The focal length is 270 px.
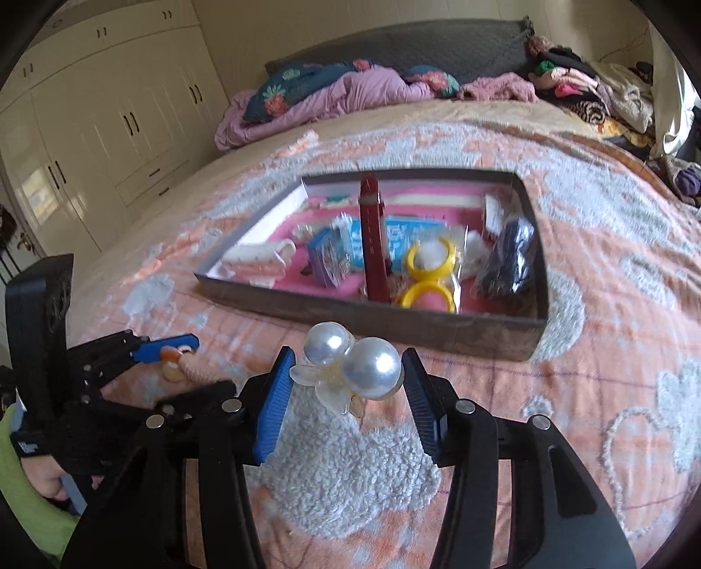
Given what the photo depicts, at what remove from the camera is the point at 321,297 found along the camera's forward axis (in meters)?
0.17

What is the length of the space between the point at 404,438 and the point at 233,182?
73.1 cm

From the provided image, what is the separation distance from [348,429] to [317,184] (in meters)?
0.34

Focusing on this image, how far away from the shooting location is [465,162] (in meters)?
0.38

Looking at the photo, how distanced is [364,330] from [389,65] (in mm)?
2014

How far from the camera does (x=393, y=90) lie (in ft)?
3.65

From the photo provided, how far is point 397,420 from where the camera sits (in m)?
0.14

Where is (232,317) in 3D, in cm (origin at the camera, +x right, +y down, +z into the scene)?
(-11.1, 2.8, 24.0)

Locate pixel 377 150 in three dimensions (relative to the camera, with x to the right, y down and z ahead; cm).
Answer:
(6.1, -29.1, 51.6)

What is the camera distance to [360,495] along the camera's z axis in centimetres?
11.5

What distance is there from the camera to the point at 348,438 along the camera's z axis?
0.14 metres

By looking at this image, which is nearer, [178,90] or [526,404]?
[526,404]

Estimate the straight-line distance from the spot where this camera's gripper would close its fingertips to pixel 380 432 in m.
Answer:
0.05

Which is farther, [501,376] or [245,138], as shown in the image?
[245,138]

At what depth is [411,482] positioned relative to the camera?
0.11 m

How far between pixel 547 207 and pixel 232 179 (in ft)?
2.53

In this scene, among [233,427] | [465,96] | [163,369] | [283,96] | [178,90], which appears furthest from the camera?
[178,90]

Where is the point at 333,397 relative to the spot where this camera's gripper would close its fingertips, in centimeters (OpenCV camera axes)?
(-0.8, 1.4, -1.3)

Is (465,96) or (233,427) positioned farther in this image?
(465,96)

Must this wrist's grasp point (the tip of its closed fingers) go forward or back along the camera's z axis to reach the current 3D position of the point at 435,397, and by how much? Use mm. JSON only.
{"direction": "back", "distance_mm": 50}

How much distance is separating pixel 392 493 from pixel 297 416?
3.10 inches

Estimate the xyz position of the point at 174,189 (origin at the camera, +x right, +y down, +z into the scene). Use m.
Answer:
(-0.933, -0.528, 1.155)

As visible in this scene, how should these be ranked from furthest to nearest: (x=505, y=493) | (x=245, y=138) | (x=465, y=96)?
(x=245, y=138)
(x=465, y=96)
(x=505, y=493)

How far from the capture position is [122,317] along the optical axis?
1.020ft

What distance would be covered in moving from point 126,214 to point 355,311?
2338 mm

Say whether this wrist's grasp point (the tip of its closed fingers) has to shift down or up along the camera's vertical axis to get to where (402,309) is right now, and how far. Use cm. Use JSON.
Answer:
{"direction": "up", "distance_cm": 2.4}

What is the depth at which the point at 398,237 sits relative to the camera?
0.26 meters
